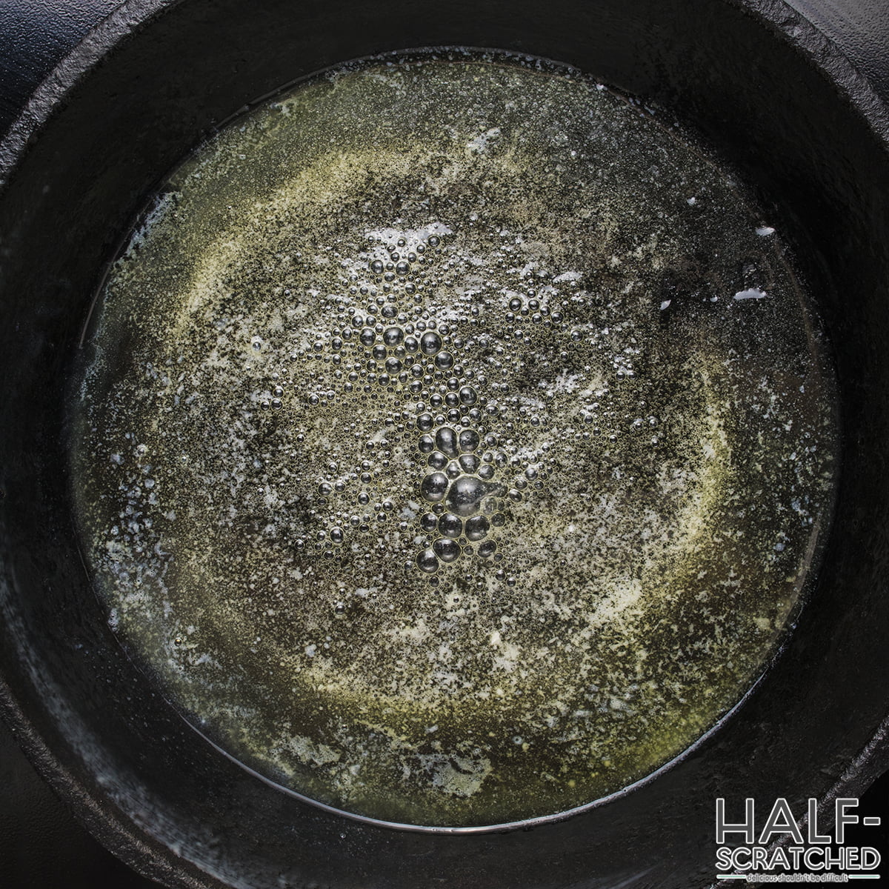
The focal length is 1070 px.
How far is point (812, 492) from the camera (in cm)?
28.6
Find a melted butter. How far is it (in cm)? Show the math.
Location: (450, 441)
Endpoints: (435, 819), (472, 57)
Size in the image = √((472 − 435)² + (819 − 57)²) = 763 px
Actual size ≈ 20.0 cm
Distance = focal length × actual size / size in the image = 1070 × 20.0 / 763 = 28.0 cm
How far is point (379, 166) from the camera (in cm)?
28.2
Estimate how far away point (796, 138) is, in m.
0.269
